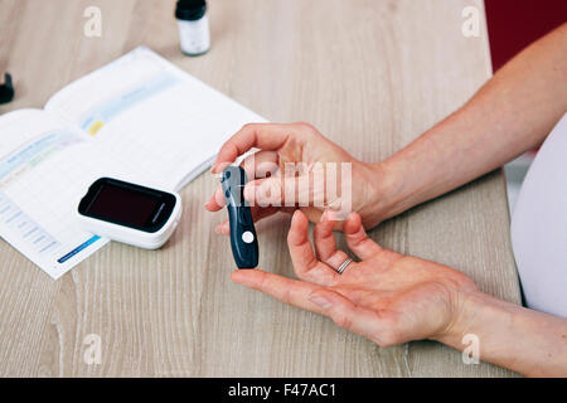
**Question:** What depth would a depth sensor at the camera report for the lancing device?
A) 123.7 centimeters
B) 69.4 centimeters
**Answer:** B)

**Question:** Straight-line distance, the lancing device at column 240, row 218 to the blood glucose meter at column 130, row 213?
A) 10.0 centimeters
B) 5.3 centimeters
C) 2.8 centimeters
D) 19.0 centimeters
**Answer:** A)

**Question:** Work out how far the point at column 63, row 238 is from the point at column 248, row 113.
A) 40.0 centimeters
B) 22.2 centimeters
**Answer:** B)

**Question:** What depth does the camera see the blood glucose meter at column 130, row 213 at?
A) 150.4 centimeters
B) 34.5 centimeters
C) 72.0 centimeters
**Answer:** C)

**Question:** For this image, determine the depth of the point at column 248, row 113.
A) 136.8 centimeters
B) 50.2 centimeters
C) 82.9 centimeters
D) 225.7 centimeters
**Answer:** C)

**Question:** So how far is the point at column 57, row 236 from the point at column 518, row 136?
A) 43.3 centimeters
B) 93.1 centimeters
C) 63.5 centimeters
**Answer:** A)

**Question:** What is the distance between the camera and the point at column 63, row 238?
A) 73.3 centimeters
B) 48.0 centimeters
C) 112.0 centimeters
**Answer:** A)

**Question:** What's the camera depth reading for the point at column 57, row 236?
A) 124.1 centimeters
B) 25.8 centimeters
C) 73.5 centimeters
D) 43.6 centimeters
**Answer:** C)

